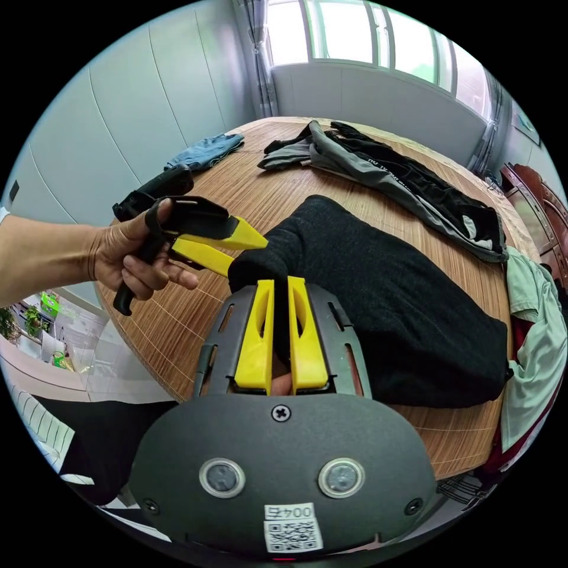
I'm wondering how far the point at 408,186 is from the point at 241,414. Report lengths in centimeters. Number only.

63.5

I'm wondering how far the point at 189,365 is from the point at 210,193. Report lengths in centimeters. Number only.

51.7

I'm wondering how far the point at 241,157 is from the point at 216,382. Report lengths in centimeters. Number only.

83.5

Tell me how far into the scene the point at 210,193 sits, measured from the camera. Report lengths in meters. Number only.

0.470

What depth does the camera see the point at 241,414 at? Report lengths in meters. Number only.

0.044

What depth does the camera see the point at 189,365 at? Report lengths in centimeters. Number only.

24.3

